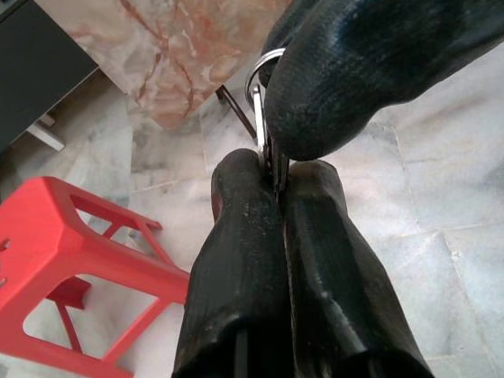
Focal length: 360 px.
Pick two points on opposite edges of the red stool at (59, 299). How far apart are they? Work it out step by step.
True size ~ 37.5 cm
Edge pixels: (34, 360), (103, 200)
Size in the image = sqrt((103 - 34)**2 + (360 - 200)**2) = 174 px
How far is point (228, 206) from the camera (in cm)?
7.3
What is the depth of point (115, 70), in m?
0.848
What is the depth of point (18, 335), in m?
0.674
